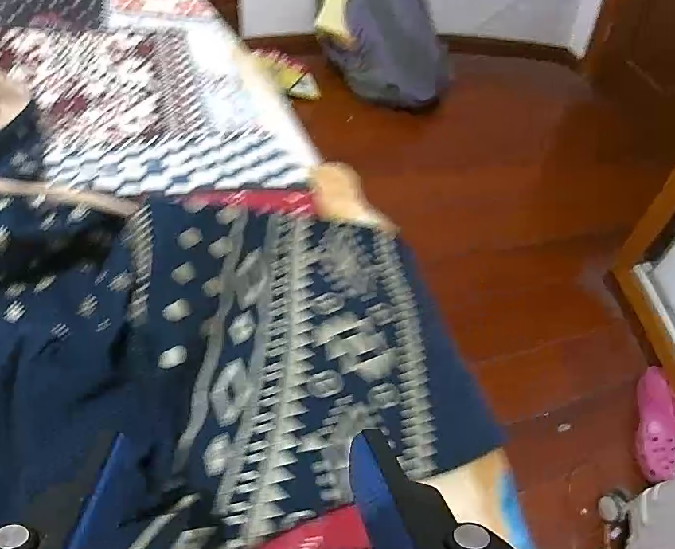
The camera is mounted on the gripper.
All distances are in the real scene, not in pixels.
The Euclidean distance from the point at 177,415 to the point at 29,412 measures 0.06 m.
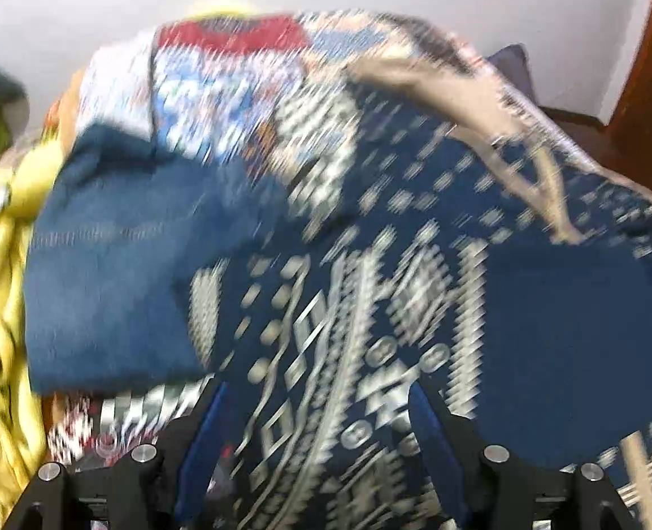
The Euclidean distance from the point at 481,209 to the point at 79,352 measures 0.29 m.
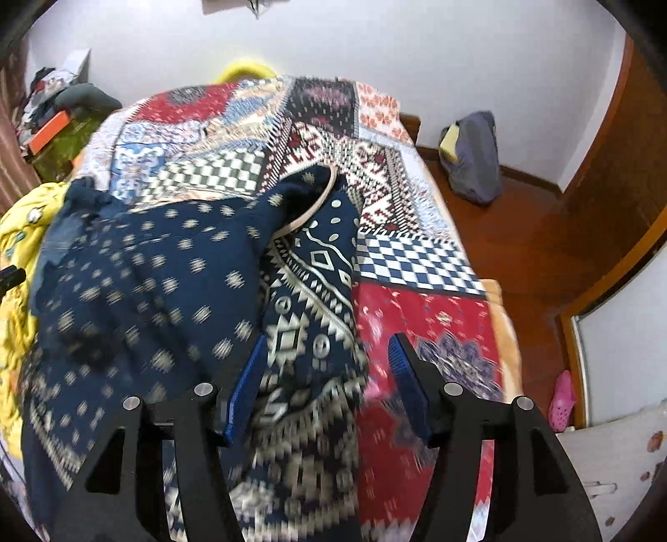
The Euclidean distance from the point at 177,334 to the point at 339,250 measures 0.13 m.
